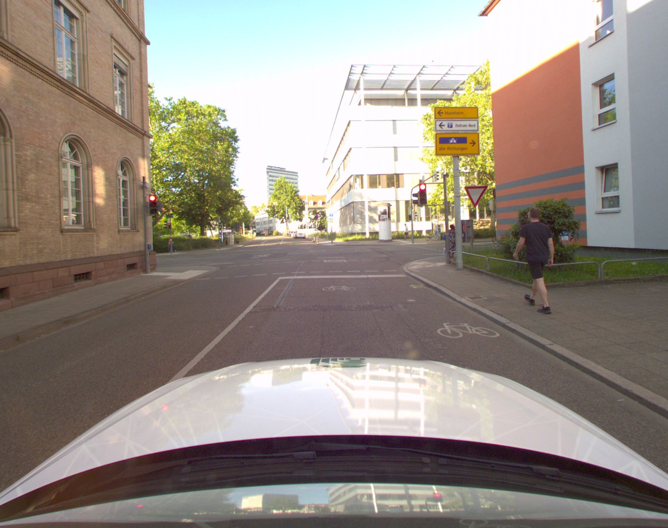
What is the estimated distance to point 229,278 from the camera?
12406 millimetres

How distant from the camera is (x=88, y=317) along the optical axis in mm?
7284

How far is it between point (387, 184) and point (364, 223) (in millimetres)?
9487

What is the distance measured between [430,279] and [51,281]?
10.3 meters

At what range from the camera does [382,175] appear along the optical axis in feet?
153

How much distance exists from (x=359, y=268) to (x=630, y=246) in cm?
868

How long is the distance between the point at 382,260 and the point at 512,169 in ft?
24.1

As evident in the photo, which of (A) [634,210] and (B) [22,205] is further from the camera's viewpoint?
(A) [634,210]

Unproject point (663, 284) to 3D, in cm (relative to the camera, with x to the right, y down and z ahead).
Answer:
(686, 40, 712)

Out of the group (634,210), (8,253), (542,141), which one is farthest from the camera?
(542,141)

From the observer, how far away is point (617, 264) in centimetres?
846

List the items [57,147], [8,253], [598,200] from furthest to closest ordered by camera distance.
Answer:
[598,200] → [57,147] → [8,253]

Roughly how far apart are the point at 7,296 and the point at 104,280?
3.58 metres

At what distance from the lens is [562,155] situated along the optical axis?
12.4 m

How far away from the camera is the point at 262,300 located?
306 inches

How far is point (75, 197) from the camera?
10653 mm

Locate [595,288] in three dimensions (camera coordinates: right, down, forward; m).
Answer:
(5.52, 0.50, 7.24)

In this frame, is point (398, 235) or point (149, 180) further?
point (398, 235)

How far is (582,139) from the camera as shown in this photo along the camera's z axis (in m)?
11.4

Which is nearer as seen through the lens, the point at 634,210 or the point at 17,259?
the point at 17,259

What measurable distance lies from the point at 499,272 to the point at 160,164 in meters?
29.2

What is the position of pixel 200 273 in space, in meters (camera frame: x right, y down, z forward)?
(-5.76, 0.35, 14.67)

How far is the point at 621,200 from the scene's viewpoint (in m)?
10.4
